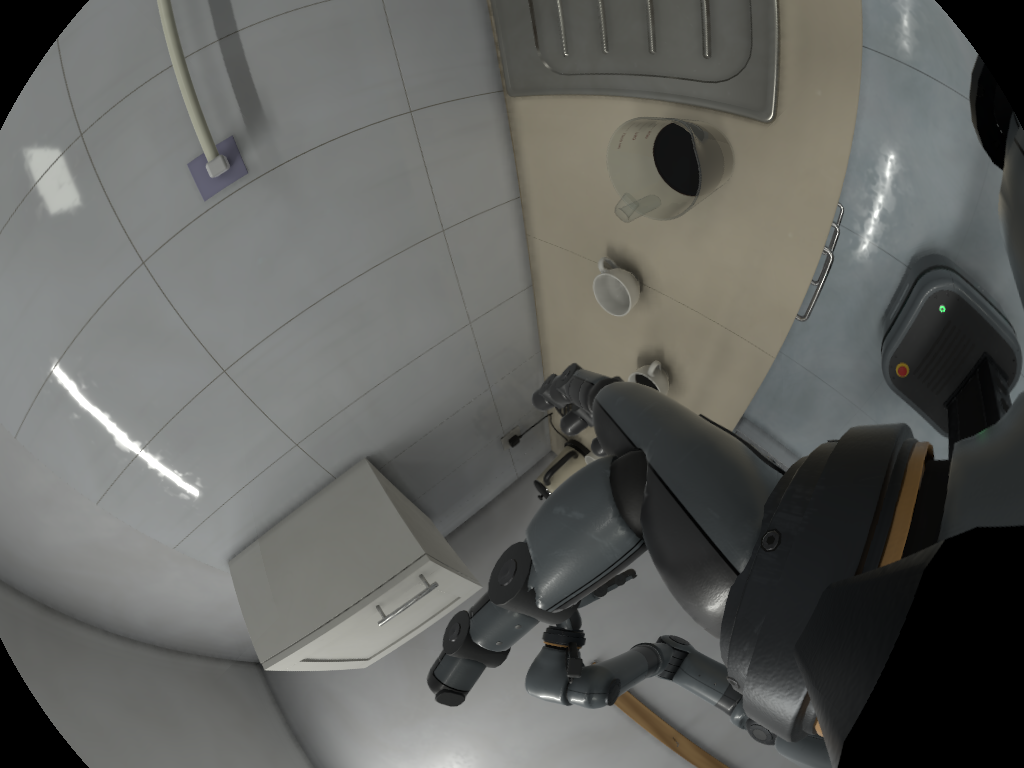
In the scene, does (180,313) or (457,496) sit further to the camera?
(457,496)

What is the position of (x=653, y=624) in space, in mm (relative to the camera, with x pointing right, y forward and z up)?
(535, 1005, -910)

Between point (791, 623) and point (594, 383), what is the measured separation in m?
0.12

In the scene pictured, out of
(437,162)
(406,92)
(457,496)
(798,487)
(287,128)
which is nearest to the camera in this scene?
(798,487)

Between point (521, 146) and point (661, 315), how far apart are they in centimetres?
44.3

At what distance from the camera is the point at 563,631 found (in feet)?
1.32

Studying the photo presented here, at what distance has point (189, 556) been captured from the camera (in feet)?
1.76

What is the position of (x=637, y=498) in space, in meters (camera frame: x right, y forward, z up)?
(0.030, 0.076, -0.028)

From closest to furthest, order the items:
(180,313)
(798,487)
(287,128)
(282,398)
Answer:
(798,487), (287,128), (180,313), (282,398)

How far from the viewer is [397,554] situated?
0.65 metres

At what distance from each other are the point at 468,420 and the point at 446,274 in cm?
47.7

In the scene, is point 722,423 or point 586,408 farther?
point 722,423

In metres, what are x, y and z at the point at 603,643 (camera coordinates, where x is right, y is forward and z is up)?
(0.340, 0.996, -0.964)

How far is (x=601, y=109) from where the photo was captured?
0.41 metres

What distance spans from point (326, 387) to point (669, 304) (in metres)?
0.69

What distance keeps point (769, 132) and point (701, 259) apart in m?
0.23

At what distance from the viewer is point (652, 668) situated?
428 mm

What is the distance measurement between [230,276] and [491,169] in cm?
53.1

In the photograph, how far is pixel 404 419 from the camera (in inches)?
33.37

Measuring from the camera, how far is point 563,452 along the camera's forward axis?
1271mm

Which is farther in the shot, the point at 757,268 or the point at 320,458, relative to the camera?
the point at 320,458

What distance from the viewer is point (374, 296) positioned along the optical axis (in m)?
0.61

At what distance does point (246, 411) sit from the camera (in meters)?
0.53
